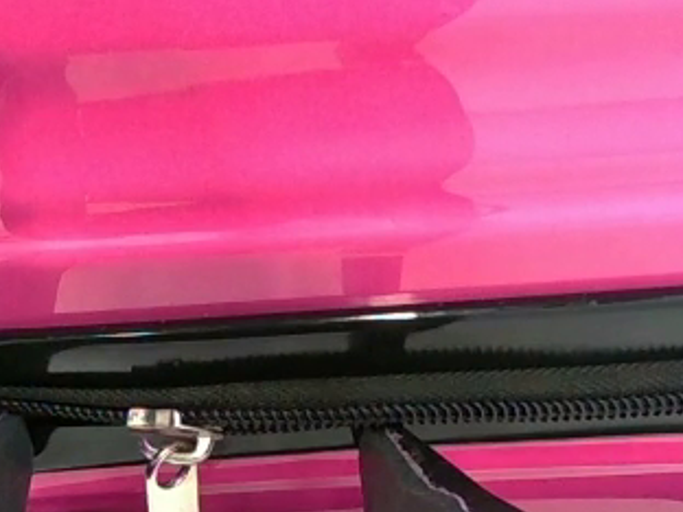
<question>Estimate the distance between the camera and the black zipper @ x=579, y=390. Use mm.</question>
<answer>~133 millimetres.</answer>
<question>is the spot at pixel x=452, y=233 further away than 240 millimetres from cam
True or false?</question>
<answer>False.</answer>
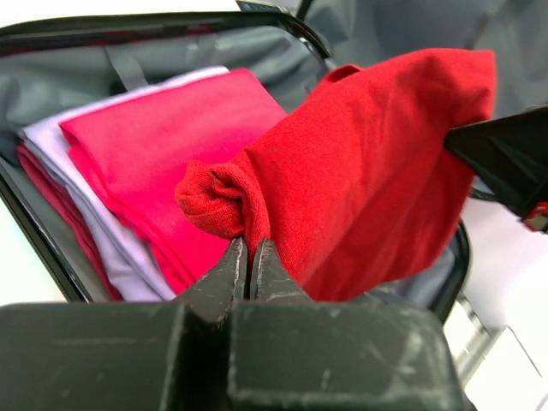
<question>Estimate the distance between the camera and the folded pink cloth @ x=163, y=145. Use mm.</question>
<answer>~292 millimetres.</answer>
<question>is the spot at pixel x=402, y=14 further away than 800 millimetres from cam
True or false?</question>
<answer>False.</answer>
